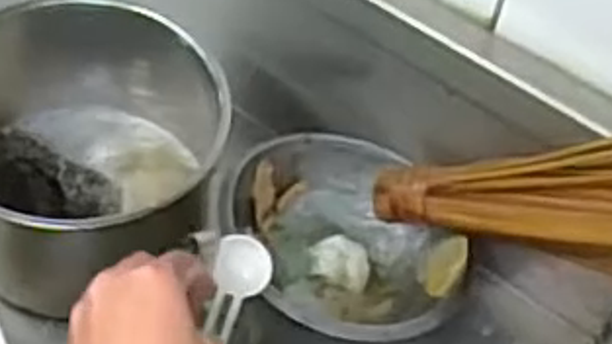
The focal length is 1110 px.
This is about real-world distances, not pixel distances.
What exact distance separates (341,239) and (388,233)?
0.097 ft

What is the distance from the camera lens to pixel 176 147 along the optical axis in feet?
2.439

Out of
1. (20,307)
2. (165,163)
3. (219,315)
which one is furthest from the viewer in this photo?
(165,163)

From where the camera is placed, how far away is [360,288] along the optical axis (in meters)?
0.683

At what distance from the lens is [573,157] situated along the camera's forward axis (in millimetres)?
604

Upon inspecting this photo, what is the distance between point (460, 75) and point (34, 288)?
28.3 centimetres

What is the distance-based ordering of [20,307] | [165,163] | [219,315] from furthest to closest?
[165,163] > [20,307] > [219,315]

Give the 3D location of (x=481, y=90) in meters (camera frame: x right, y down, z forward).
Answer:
(0.102, -0.047, 0.660)

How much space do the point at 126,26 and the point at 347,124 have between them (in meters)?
0.163

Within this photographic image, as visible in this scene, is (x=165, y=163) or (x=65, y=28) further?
(x=165, y=163)

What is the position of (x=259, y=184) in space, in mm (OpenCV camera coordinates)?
(-29, 8, 687)

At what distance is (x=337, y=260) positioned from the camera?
2.265ft

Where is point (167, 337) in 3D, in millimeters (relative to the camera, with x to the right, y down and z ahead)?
(-57, 68, 454)

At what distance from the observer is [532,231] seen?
2.035ft

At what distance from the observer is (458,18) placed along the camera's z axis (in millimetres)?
660

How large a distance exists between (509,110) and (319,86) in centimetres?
13.6

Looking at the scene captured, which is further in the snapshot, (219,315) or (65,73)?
(65,73)

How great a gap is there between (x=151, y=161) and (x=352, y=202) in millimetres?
138

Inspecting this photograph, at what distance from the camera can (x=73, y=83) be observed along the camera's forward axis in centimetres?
67.0

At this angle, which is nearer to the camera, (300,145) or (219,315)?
(219,315)

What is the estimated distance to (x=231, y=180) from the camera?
659mm

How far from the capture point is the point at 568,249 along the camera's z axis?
632 mm

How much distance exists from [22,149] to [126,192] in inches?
2.80
